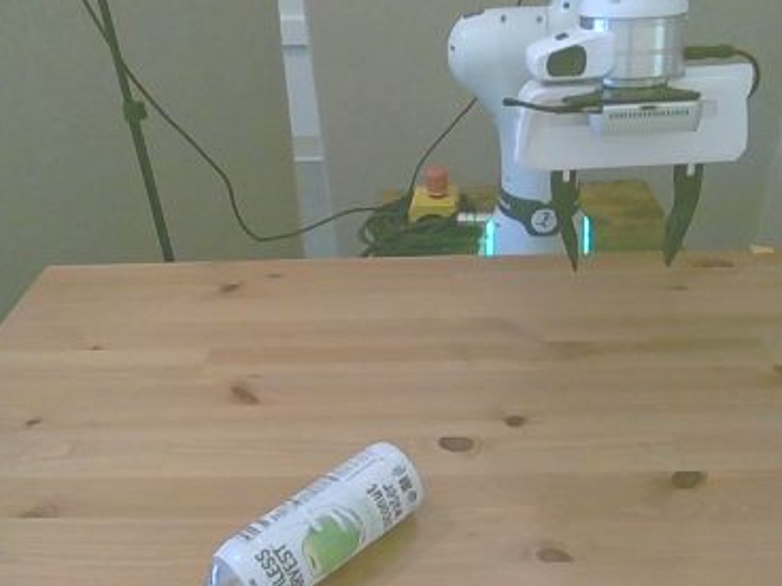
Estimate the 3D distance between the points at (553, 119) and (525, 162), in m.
0.04
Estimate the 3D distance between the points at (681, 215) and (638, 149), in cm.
7.6
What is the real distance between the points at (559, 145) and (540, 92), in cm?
5.0
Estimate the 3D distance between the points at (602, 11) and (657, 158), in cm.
13.4
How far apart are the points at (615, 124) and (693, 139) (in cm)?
6.8
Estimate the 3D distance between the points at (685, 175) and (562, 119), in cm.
12.1
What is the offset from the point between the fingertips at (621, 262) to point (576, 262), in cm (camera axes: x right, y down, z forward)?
-4.3, 0.1, -1.0
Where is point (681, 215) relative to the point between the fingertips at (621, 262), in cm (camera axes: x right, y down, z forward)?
4.5, -3.9, -3.2
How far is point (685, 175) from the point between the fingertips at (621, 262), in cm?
9.7
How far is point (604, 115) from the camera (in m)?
0.69
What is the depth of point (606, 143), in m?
0.70
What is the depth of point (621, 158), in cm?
70.4
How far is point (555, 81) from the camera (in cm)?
66.5
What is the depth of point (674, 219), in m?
0.73
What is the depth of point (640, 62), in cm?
64.6
